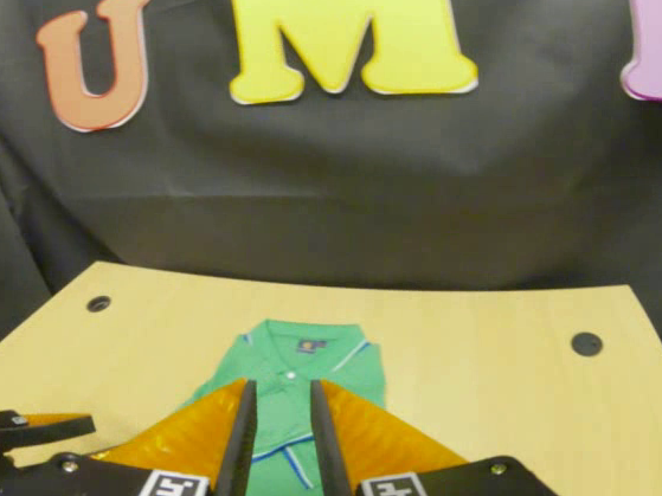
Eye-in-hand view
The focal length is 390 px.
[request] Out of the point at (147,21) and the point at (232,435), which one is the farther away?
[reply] point at (147,21)
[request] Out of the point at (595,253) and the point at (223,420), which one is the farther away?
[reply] point at (595,253)
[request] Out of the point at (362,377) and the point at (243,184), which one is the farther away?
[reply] point at (243,184)
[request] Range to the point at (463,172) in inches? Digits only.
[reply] 20.0
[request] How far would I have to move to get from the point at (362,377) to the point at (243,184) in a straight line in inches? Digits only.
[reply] 15.3
